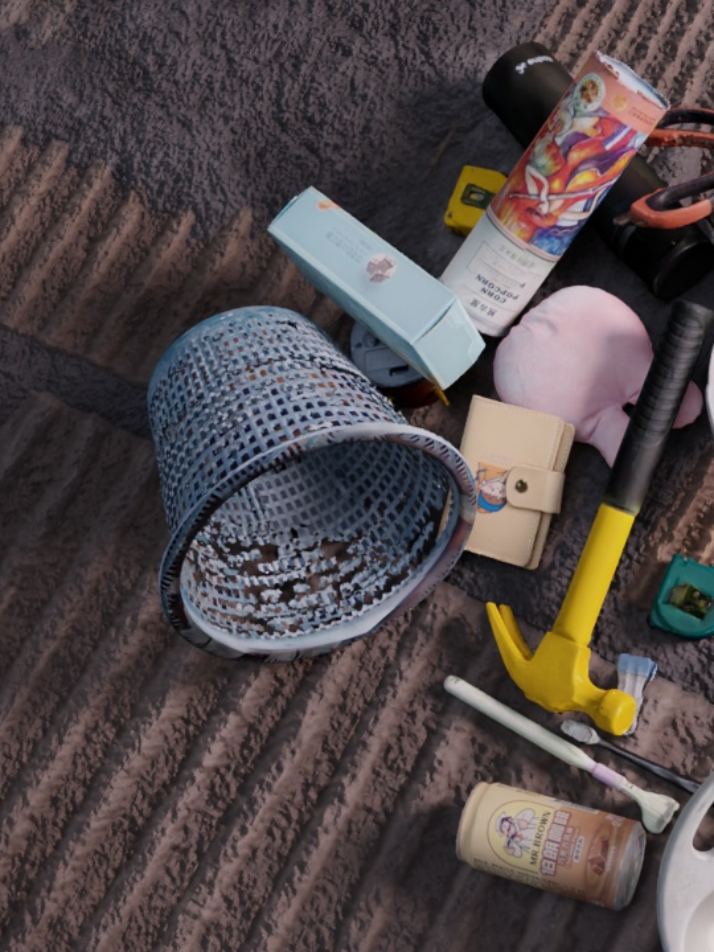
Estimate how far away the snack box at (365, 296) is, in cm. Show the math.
Edges: (284, 206), (472, 366)
True size across the line of sight ≈ 18.5 cm
Size in pixels = √((472 - 284)² + (366 - 206)²) = 247 px
Focal length ≈ 1210 px
Depth = focal length · true size / size in pixels = 1210 · 18.5 / 247 = 90.6 cm
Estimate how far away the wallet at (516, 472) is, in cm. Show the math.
Edges: (530, 409), (492, 559)
True size across the line of sight ≈ 11.5 cm
Size in pixels = √((530 - 492)² + (559 - 409)²) = 155 px
Depth = focal length · true size / size in pixels = 1210 · 11.5 / 155 = 89.8 cm
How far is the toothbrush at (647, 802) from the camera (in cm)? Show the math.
Edges: (444, 687), (673, 819)
True size across the line of sight ≈ 18.5 cm
Size in pixels = √((673 - 444)² + (819 - 687)²) = 264 px
Depth = focal length · true size / size in pixels = 1210 · 18.5 / 264 = 84.8 cm
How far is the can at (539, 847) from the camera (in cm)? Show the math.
Edges: (459, 819), (641, 870)
True size across the line of sight ≈ 12.5 cm
Size in pixels = √((641 - 459)² + (870 - 819)²) = 189 px
Depth = focal length · true size / size in pixels = 1210 · 12.5 / 189 = 80.0 cm
